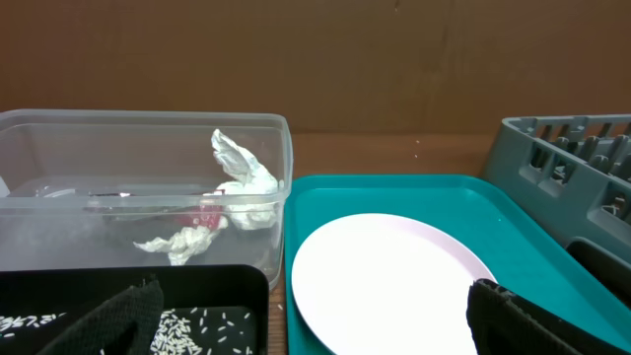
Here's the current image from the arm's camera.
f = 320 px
depth of point <380, 218> (centimetres) ... 36.3
point <599, 173> depth (from camera) (centimetres) ... 32.7
point <82, 225> depth (from camera) (centimetres) ... 27.2
point <89, 107> observed depth (centimetres) ... 56.7
camera depth of point <449, 143> (centimetres) ... 62.1
farther from camera (point <130, 41> vs point <341, 268>) ... point <130, 41>
Euclidean distance point <89, 107> to point <82, 225> (centimetres) ... 39.7
